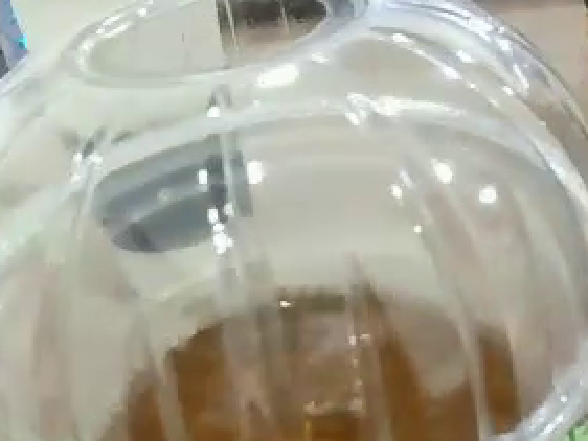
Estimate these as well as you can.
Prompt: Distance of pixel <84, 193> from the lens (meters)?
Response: roughly 0.086 meters

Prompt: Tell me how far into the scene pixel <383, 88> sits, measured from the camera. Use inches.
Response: roughly 3.4 inches

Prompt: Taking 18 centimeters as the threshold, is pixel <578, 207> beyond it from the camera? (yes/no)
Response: no

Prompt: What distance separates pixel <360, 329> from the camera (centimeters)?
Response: roughly 7.9 centimeters

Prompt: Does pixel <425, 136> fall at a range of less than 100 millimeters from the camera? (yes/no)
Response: yes

